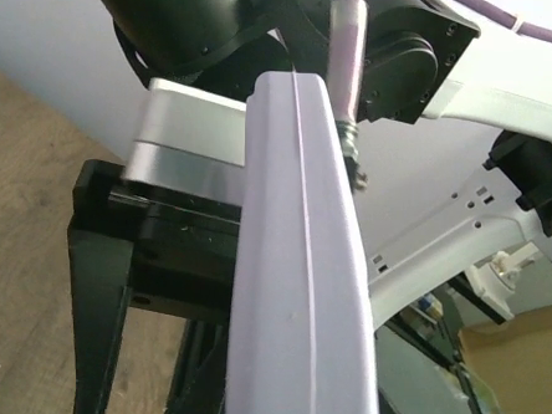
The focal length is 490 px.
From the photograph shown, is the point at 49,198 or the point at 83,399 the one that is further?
the point at 49,198

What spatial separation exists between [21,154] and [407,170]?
52.0 cm

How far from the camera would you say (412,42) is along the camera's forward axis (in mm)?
209

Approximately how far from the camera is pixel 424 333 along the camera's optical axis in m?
0.959

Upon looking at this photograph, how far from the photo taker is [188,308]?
21.1 cm

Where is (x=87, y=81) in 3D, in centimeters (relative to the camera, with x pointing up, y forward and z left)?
(17.4, 66.8, 26.1)

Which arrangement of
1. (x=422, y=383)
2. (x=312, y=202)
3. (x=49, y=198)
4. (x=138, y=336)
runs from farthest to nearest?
(x=422, y=383)
(x=49, y=198)
(x=138, y=336)
(x=312, y=202)

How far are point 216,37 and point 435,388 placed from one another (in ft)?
2.657

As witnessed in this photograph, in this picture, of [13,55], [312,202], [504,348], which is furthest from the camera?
[504,348]

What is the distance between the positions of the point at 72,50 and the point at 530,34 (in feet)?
1.867

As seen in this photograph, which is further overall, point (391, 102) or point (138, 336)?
point (138, 336)

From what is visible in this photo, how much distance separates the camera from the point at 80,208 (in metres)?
0.167

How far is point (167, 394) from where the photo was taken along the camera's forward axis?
0.463m

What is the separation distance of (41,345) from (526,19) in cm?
66.7

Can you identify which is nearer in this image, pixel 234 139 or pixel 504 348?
pixel 234 139

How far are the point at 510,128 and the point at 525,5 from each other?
40.0 cm

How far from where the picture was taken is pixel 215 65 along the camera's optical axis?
0.721ft

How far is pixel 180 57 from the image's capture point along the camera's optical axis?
7.73 inches

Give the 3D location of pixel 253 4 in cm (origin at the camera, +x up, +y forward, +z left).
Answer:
(8.4, 19.7, 1.0)

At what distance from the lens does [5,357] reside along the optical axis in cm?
38.0

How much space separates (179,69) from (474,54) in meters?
0.161

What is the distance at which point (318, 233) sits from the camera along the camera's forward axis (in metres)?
0.071

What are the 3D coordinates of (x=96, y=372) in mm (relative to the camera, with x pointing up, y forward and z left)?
(-50, 151, 55)
